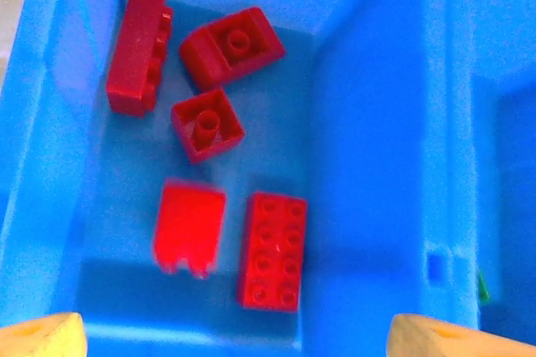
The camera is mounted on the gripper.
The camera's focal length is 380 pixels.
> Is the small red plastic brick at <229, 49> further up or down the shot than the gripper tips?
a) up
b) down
a
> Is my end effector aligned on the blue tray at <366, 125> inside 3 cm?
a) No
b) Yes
a
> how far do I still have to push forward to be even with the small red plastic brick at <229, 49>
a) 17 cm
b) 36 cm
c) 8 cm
a
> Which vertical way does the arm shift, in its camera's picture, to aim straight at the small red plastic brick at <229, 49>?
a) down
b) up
b
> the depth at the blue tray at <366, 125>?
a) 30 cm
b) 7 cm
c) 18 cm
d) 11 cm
c
